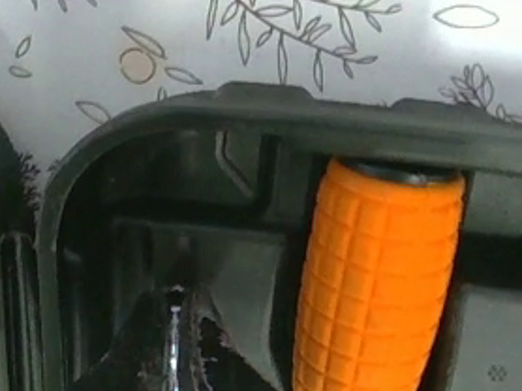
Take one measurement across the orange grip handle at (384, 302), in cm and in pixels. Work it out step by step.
Actual span: about 2.5 cm
Edges: (303, 289), (440, 312)
Span in pixels = sqrt((440 - 303)^2 + (312 - 289)^2) = 139 px
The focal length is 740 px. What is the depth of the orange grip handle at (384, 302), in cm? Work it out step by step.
Depth = focal length * actual span / span in pixels = 740 * 2.5 / 139 = 13.3 cm
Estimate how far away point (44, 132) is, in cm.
15.9
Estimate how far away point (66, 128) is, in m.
0.158
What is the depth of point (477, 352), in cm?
13.7
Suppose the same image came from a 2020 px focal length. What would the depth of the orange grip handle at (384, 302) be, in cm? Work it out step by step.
Depth = focal length * actual span / span in pixels = 2020 * 2.5 / 139 = 36.3 cm
